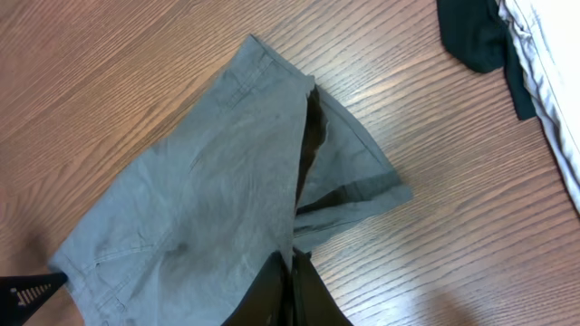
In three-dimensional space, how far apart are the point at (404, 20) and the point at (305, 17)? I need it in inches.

roughly 4.4 inches

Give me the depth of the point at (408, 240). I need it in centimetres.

roughly 33.9 centimetres

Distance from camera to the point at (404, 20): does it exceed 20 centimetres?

yes

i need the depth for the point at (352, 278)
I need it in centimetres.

roughly 35.9 centimetres

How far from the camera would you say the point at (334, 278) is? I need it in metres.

roughly 0.364 metres

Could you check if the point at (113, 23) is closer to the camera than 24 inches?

yes

